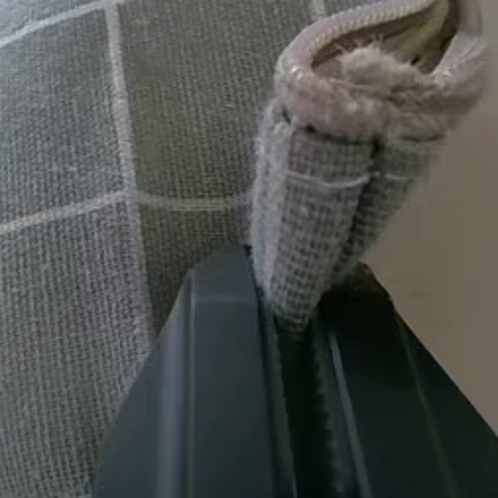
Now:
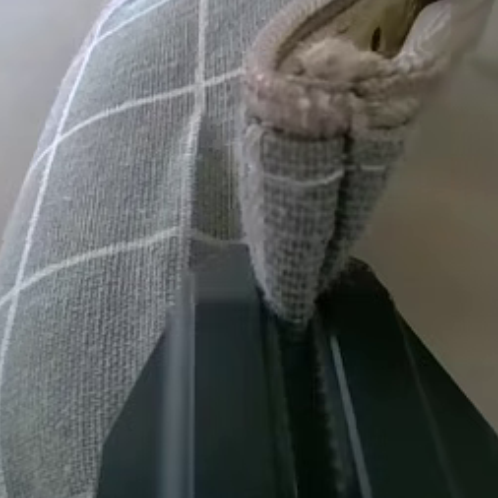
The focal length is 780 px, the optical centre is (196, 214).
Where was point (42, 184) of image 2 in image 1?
moved
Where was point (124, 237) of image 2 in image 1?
moved
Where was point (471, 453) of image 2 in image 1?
on the gripper
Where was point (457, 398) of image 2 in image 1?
on the gripper
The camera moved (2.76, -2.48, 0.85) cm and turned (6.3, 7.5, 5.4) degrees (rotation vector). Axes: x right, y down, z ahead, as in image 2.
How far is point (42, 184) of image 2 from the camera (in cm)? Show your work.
In image 1: it moved, so can't triangulate
Depth by eye ~ 16.5 cm
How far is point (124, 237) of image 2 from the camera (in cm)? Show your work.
In image 1: it moved, so can't triangulate
Depth by eye ~ 13.7 cm
